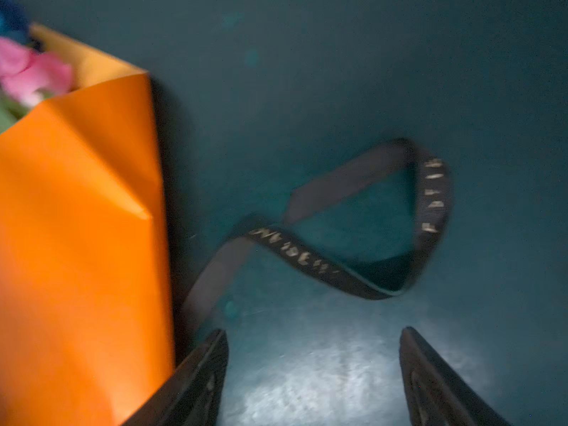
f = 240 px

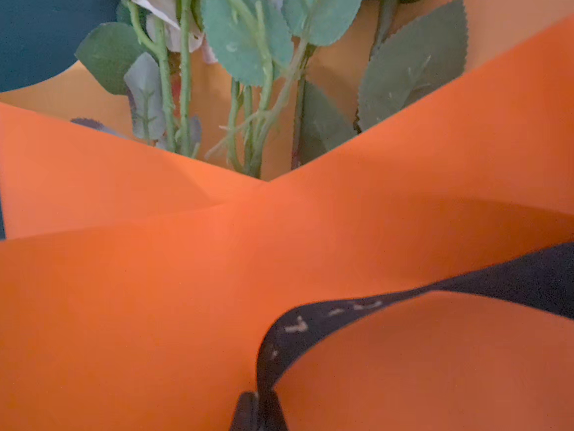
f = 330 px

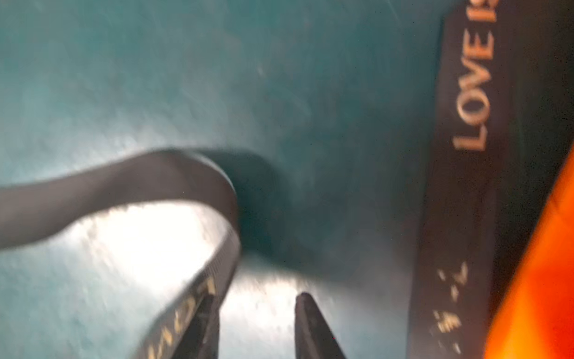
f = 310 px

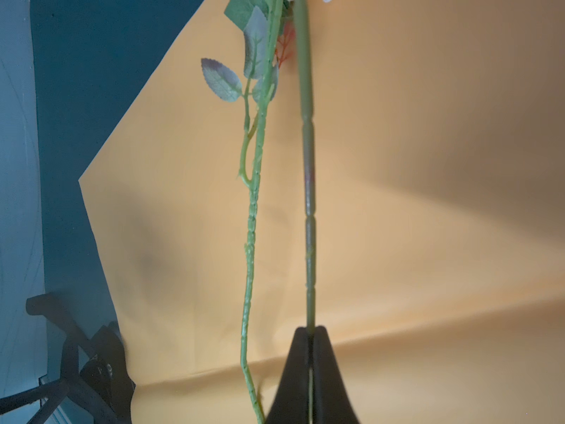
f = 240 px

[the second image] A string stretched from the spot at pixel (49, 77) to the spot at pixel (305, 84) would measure 0.157 m.
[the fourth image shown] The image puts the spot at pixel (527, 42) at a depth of 0.099 m.
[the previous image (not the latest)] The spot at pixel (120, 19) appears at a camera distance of 0.106 m.
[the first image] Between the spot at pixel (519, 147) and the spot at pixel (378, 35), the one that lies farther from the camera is the spot at pixel (378, 35).
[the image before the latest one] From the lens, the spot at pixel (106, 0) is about 0.104 m away.
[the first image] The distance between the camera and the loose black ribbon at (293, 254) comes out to 0.198 m.
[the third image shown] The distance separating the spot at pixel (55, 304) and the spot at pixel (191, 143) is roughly 0.089 m.
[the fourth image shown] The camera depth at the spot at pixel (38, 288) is 0.532 m.
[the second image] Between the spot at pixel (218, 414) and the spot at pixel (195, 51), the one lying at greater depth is the spot at pixel (195, 51).
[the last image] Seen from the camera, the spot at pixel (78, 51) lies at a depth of 0.358 m.
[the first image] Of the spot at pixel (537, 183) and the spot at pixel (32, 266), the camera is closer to the spot at pixel (537, 183).
